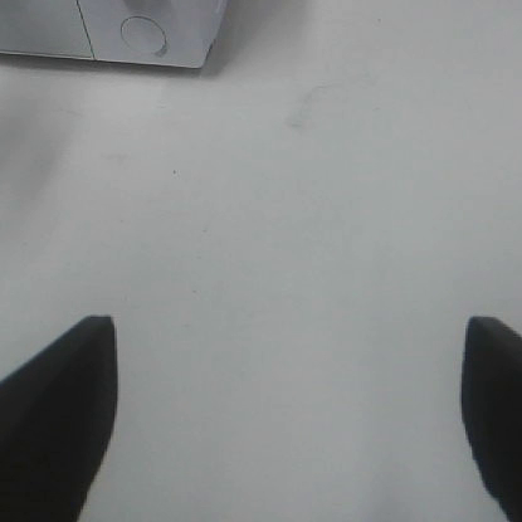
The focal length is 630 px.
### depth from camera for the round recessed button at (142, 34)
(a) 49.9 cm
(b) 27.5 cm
a

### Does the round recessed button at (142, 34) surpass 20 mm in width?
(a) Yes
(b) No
a

